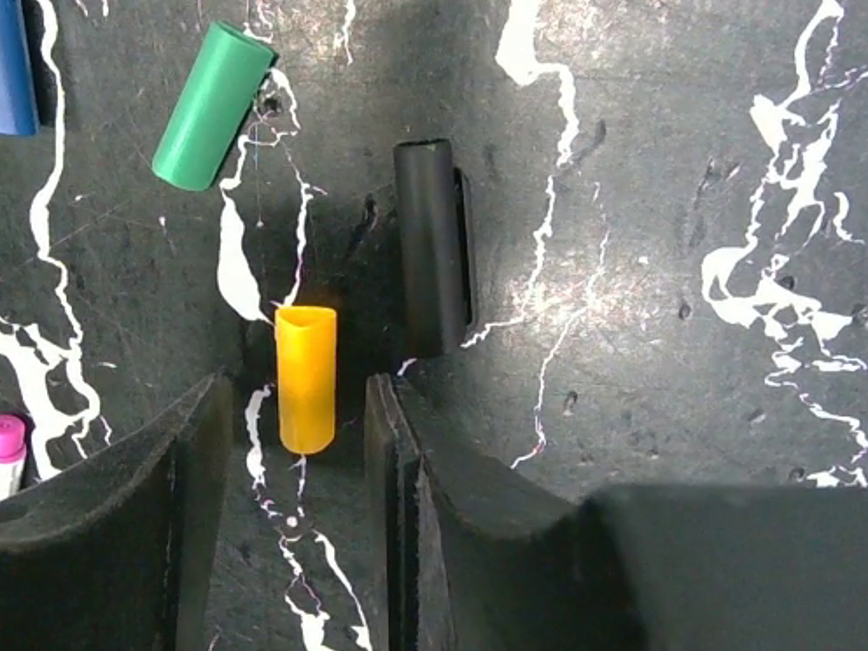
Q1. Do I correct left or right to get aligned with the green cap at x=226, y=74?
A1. left

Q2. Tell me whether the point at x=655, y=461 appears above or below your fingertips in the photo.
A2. below

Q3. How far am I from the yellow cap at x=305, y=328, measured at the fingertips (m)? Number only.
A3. 0.017

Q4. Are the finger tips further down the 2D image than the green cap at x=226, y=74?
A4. yes

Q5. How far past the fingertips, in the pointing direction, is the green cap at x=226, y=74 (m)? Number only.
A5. 0.029

